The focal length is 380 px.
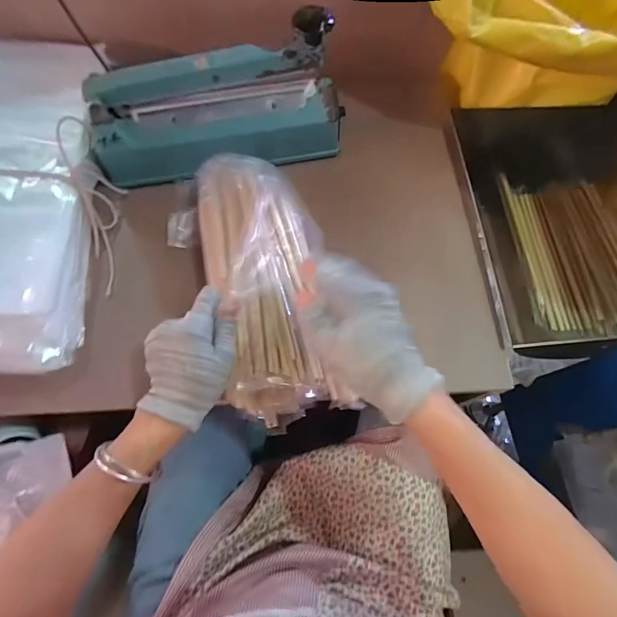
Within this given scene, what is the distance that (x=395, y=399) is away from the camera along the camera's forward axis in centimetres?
24.5

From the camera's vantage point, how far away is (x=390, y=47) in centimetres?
61.7

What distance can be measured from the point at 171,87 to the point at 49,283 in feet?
0.84

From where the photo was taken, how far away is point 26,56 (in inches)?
20.70

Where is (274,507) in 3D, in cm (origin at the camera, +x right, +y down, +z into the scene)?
(-4.3, 25.2, 47.0)

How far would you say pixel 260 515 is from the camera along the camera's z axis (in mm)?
450

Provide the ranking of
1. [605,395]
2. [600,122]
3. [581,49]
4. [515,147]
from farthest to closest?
[515,147] > [600,122] > [605,395] > [581,49]

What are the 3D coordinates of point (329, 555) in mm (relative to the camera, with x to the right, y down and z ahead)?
(24, 279, 416)

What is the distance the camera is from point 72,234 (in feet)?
1.45

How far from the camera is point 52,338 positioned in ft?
1.35

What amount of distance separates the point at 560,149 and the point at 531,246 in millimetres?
171

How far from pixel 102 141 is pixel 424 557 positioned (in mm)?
607

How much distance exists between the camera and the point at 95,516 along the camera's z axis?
0.29 m

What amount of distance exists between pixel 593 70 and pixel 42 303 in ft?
2.19

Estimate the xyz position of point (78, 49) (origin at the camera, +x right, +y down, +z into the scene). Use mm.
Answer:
(-320, -360, 547)

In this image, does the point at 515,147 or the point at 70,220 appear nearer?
the point at 70,220

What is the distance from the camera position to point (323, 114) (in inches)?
19.38

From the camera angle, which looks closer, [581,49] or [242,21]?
[581,49]

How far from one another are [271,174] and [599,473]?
605mm

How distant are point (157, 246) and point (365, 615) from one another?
47.2 centimetres

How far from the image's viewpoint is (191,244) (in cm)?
48.1

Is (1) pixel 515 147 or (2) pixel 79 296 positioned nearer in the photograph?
(2) pixel 79 296

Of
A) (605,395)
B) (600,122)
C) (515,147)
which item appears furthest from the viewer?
(515,147)
